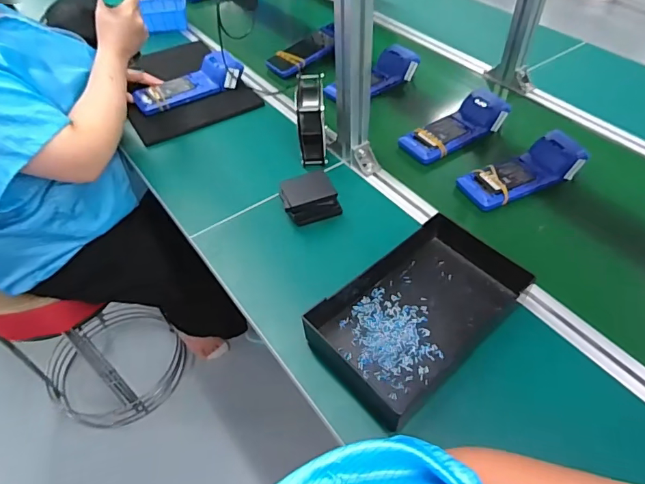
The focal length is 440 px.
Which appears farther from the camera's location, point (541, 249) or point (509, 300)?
point (541, 249)

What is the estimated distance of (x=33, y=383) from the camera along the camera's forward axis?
131.7 centimetres

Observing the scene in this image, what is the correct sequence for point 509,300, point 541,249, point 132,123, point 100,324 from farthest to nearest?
point 100,324
point 132,123
point 541,249
point 509,300

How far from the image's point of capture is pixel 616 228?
0.64 meters

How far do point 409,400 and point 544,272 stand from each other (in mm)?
318

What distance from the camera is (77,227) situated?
31.90 inches

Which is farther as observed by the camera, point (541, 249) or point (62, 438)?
point (62, 438)

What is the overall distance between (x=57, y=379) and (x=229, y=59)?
0.99 m

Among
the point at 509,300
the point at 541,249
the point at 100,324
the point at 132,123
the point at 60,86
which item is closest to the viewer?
the point at 509,300

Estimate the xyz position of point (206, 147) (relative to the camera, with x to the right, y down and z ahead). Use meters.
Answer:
(-0.232, -0.191, 0.912)

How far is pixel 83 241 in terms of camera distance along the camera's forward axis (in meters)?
0.84

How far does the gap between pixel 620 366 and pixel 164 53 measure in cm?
110.2

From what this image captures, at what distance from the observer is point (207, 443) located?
4.226 feet

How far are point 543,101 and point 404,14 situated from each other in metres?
0.88

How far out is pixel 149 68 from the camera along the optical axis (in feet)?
3.50

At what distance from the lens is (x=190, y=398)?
1329mm

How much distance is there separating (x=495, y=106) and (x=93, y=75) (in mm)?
710

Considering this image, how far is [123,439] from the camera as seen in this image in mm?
1260

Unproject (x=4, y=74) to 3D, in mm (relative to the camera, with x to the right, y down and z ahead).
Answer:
(-448, -237, 659)

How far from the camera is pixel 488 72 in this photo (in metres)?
0.98

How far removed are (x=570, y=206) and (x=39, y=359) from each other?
131.5 centimetres

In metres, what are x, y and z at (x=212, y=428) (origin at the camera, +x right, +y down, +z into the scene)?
(-0.313, 0.538, 1.305)

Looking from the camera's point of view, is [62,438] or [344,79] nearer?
[344,79]
